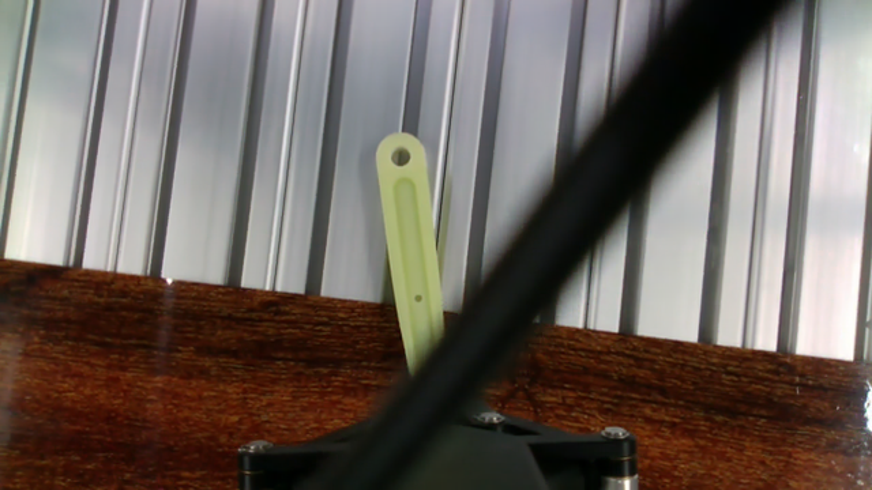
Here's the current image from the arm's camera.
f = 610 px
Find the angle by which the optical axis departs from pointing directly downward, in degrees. Around 4 degrees
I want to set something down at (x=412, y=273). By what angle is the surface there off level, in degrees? Around 14 degrees
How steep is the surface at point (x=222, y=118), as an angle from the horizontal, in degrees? Around 0 degrees
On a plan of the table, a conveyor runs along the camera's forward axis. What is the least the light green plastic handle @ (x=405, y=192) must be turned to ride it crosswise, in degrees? Around 83 degrees
